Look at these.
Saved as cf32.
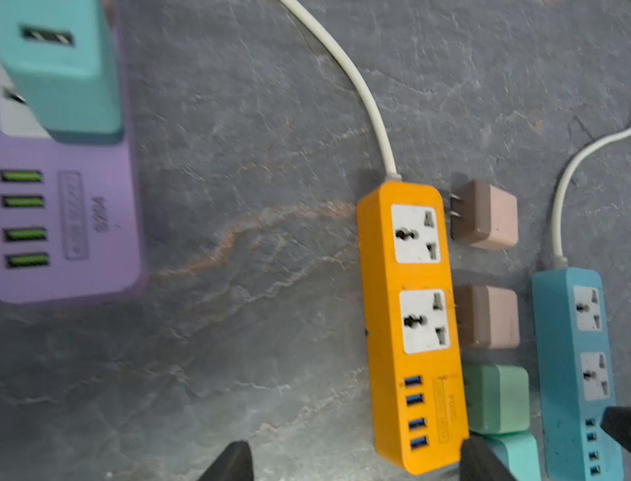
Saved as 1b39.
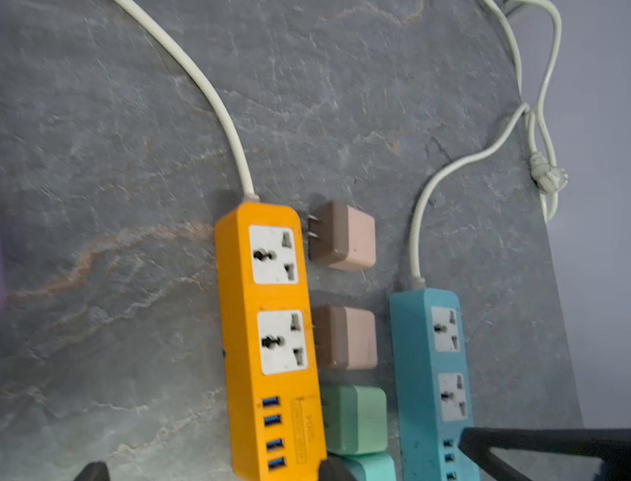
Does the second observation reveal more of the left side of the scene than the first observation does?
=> no
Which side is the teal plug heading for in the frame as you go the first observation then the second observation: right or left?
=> left
